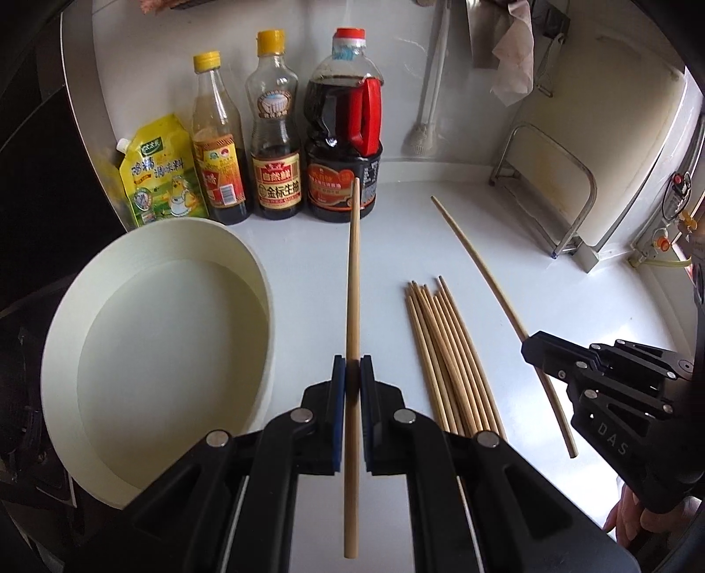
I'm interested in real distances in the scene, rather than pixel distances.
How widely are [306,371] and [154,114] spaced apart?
39.7 centimetres

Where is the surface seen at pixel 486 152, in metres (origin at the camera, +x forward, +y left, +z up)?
(0.435, -0.268, 0.285)

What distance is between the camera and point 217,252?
270mm

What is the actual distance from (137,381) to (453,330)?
0.340 meters

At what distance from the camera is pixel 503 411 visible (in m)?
0.233

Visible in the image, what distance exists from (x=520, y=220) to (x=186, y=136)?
57.6cm

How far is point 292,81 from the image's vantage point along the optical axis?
0.733 feet

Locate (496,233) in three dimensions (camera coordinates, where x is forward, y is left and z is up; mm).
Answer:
(393, -240, 103)

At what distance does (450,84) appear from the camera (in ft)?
1.020

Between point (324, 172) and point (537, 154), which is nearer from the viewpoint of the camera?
point (324, 172)

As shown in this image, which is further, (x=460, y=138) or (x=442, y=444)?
(x=460, y=138)

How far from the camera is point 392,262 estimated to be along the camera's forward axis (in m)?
0.336

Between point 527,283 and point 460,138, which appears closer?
point 527,283

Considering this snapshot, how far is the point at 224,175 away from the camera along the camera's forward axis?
0.288 metres

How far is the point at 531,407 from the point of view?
0.767ft

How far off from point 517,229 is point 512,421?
1.093 feet

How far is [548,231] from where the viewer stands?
379mm
